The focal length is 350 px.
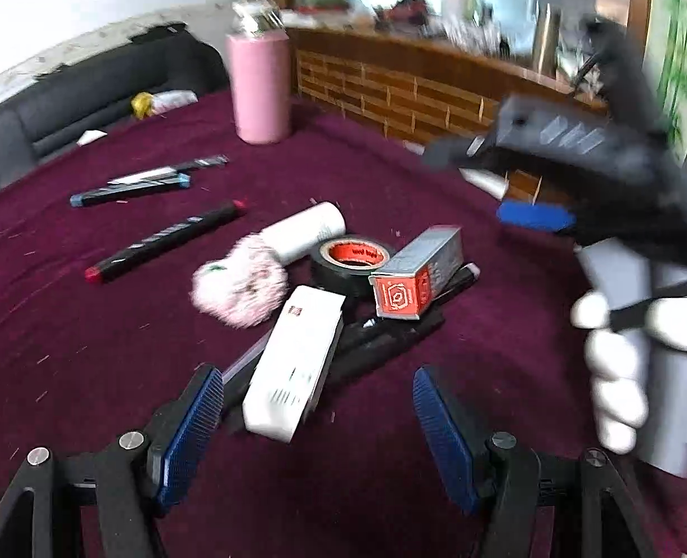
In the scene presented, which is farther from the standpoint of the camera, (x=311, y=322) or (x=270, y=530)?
(x=311, y=322)

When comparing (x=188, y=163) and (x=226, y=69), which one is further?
(x=226, y=69)

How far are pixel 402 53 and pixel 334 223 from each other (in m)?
0.806

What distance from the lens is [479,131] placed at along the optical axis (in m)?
0.762

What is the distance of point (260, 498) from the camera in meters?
0.140

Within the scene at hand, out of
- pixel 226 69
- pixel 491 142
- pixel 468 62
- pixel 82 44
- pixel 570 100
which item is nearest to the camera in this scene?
pixel 491 142

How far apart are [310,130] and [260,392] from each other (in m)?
0.371

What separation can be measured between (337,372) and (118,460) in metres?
0.133

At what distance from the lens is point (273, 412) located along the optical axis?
0.148m

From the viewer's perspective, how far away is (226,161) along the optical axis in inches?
14.10

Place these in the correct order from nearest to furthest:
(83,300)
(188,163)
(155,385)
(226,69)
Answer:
(155,385), (83,300), (188,163), (226,69)

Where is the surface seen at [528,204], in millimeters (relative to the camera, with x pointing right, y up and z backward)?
(139, 55, -227)

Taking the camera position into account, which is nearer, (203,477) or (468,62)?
(203,477)

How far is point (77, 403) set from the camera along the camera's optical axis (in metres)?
0.158

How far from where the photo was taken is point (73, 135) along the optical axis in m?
0.893

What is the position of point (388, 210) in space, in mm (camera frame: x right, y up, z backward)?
(41, 62, -307)

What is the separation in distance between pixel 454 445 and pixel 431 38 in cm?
101.2

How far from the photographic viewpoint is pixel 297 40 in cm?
105.3

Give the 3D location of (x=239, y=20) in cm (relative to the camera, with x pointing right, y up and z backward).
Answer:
(-10.9, 29.2, -29.3)

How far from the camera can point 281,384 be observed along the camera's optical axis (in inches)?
6.18

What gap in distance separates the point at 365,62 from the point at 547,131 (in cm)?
97.9

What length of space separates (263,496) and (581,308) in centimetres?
18.2

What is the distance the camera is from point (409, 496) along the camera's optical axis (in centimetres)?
14.5
